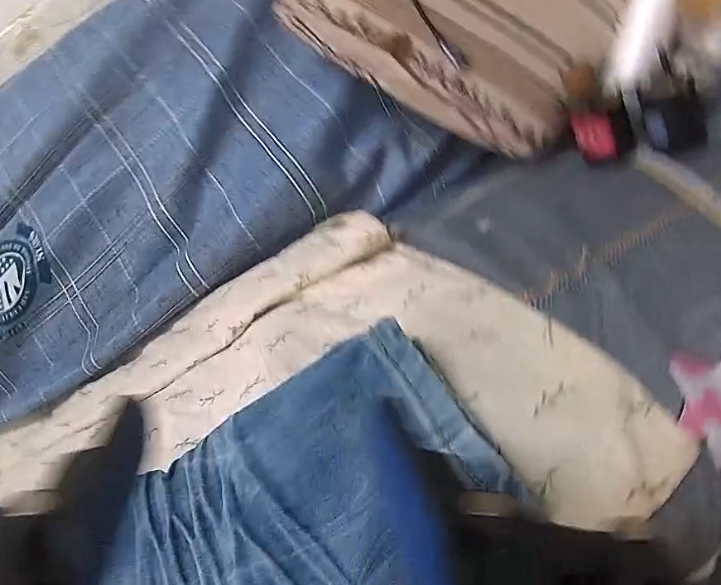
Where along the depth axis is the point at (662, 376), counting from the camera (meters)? The depth is 0.227 m.
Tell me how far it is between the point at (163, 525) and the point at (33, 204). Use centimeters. It's about 49.5 cm.
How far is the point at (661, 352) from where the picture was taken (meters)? It's roughly 0.238 m from the lens.
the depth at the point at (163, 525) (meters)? I'd say 0.265 m.
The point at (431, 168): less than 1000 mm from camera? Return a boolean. true
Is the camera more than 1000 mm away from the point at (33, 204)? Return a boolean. false
